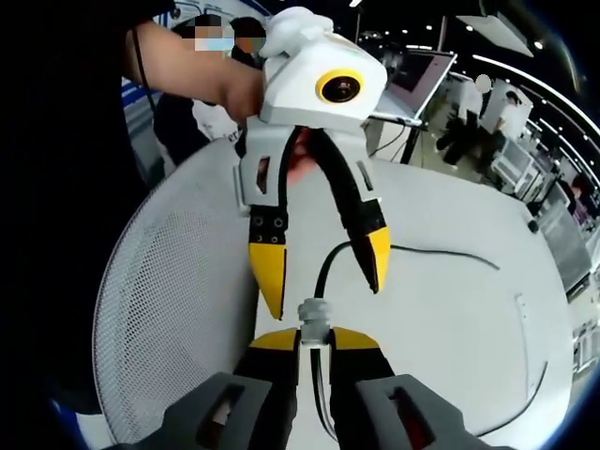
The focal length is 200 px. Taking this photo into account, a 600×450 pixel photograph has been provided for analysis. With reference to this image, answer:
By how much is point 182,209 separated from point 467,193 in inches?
28.80

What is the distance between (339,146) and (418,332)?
27.6 centimetres

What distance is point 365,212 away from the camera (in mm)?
132

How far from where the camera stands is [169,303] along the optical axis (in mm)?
174

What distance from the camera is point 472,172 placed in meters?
2.166

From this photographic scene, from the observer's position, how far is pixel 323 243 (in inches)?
13.07

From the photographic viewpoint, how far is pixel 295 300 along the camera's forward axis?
0.268 metres

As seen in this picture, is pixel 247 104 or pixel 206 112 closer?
pixel 247 104

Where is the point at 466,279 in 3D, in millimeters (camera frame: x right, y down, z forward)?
(314, 92, 295)

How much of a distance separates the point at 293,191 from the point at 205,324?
0.301 meters

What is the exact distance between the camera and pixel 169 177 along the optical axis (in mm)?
194

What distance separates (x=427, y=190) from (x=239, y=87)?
49.8 cm

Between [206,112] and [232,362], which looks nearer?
[232,362]

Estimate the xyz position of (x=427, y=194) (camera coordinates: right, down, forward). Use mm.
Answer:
(310, -101, 446)

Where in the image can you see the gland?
(314, 323)

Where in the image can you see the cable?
[441,251]

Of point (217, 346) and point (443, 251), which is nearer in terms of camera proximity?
point (217, 346)

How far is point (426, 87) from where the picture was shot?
0.344m

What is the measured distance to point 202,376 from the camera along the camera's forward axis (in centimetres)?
16.4

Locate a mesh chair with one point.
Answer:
[170, 310]
